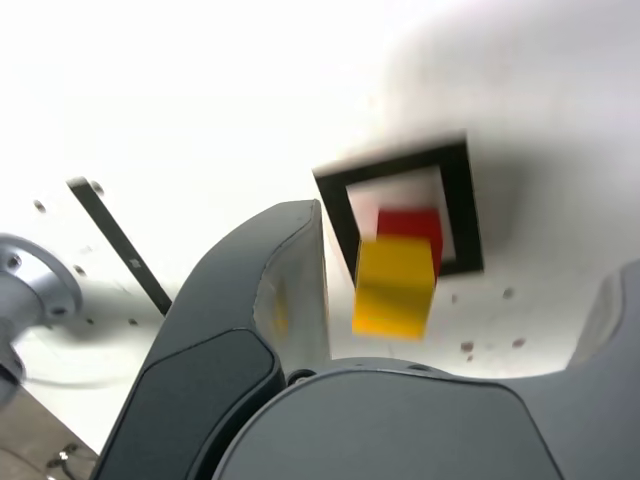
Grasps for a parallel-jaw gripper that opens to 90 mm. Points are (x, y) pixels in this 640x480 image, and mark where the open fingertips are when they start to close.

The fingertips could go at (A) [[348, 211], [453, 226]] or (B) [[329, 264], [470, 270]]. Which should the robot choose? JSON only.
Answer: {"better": "B", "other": "misses"}

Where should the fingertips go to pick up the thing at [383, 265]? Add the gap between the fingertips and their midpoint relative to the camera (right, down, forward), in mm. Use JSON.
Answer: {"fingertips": [[342, 269], [454, 280]], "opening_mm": 69, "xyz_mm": [50, 21, 242]}

